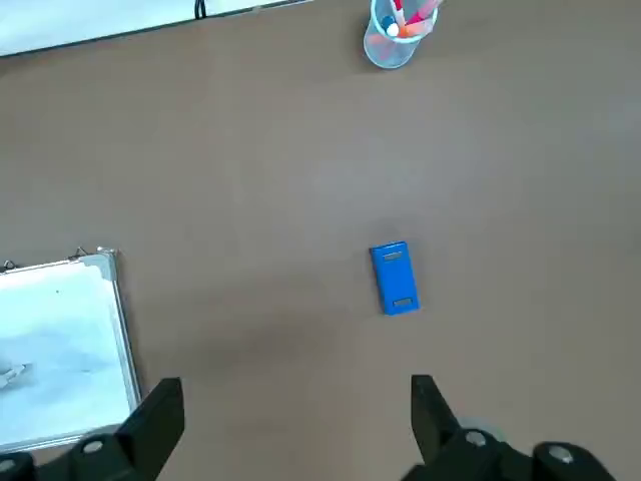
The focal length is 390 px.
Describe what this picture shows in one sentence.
A small blue rectangular object lies on a plain brownish-grey surface, with a cup of markers at the top, a framed white board or sheet with a pen on it at the left, and black gripper parts along the bottom edge.
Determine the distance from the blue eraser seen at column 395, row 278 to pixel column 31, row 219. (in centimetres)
58.7cm
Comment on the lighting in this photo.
Fairly even, with soft shadows
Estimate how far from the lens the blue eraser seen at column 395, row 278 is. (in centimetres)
59.8cm
